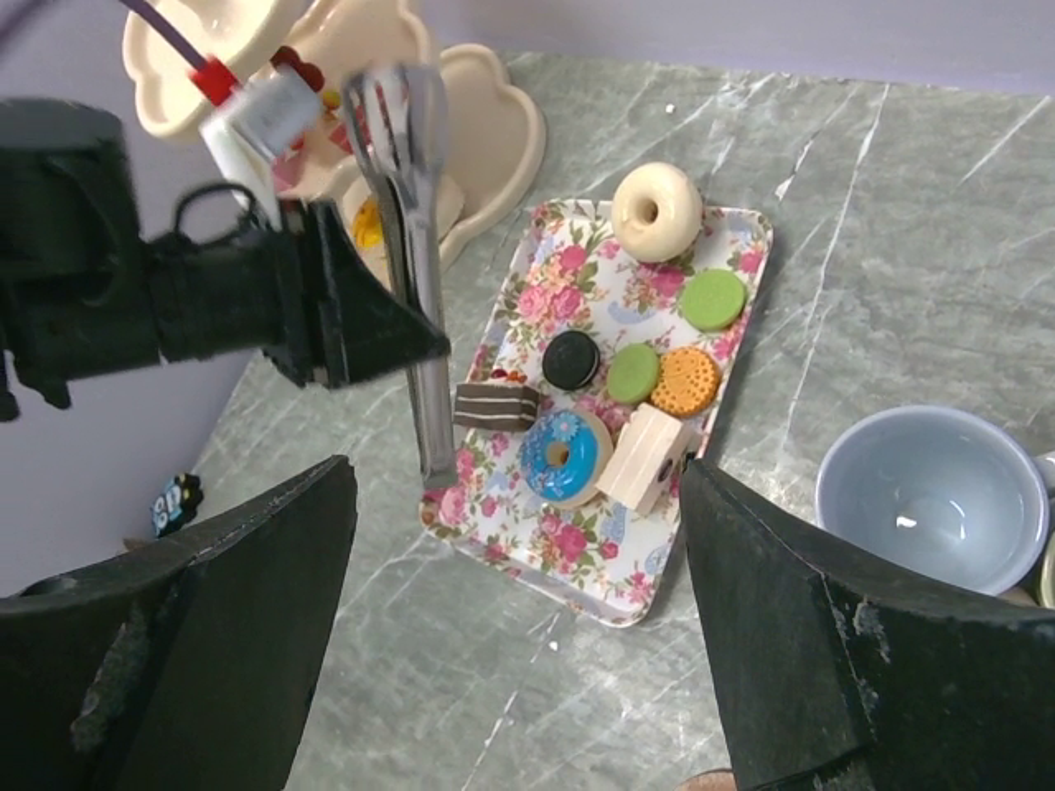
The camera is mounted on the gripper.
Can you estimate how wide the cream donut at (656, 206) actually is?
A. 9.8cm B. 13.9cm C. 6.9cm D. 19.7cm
C. 6.9cm
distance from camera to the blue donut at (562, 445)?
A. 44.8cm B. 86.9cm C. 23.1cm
A. 44.8cm
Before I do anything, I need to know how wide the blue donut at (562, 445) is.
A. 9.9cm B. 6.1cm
B. 6.1cm
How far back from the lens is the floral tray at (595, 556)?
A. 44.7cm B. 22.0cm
A. 44.7cm
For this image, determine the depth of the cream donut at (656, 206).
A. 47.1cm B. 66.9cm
A. 47.1cm
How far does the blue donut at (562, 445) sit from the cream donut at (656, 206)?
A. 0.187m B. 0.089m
A. 0.187m
